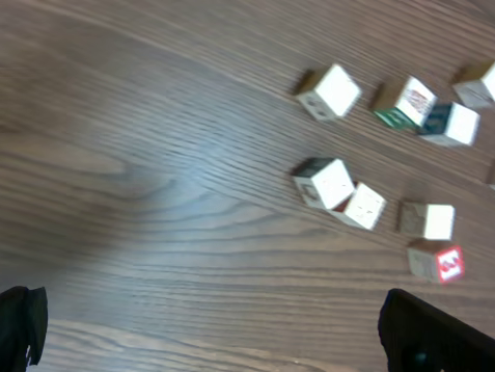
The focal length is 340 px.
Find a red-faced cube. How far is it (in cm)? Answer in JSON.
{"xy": [435, 256], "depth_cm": 30.3}
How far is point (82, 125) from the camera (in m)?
0.24
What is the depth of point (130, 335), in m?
0.26
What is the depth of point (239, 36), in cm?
26.2
